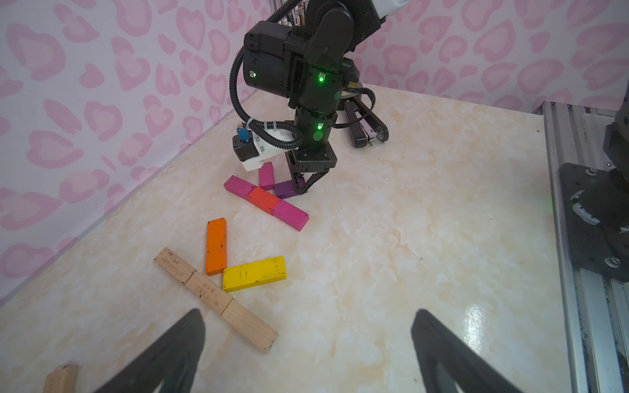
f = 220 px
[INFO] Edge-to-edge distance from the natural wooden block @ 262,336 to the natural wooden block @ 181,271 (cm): 8.0 centimetres
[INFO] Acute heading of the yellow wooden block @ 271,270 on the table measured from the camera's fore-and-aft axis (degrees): 84 degrees
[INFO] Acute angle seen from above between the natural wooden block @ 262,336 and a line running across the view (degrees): 30 degrees
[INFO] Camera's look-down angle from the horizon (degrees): 52 degrees
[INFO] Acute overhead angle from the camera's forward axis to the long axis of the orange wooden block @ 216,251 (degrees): 9 degrees
